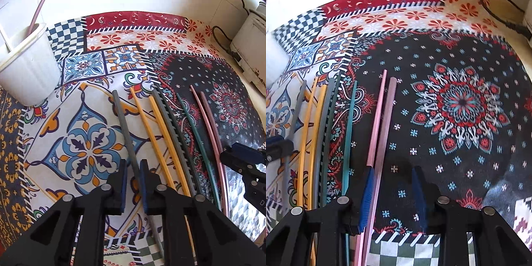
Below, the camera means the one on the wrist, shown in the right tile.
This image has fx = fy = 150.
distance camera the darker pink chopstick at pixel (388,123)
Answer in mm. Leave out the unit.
146
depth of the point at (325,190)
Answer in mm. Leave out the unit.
127
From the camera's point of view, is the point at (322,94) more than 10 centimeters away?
Yes
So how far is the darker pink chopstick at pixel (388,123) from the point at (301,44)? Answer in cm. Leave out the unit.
26.4
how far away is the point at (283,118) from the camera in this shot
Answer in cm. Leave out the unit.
16.7
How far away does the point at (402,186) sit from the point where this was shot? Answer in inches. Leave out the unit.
4.9
